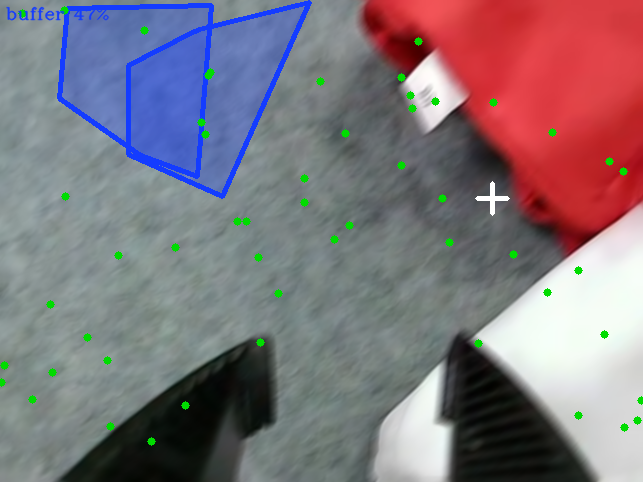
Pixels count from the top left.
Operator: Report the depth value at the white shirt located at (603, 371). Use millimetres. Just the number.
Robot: 184
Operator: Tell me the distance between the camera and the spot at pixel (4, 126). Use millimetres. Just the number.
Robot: 242
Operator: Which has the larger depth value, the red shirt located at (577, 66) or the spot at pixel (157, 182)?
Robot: spot at pixel (157, 182)
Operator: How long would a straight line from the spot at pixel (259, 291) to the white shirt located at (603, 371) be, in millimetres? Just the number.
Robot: 120
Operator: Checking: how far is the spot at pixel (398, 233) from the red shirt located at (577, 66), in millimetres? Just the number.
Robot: 82
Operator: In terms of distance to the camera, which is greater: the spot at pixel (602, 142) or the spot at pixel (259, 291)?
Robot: spot at pixel (259, 291)
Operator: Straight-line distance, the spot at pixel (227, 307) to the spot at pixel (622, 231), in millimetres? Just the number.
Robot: 138
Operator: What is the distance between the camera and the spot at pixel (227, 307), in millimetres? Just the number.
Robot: 230
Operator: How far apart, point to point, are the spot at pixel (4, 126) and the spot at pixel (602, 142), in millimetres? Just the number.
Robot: 221
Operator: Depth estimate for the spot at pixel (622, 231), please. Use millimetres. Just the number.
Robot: 192
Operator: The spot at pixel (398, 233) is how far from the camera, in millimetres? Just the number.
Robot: 232
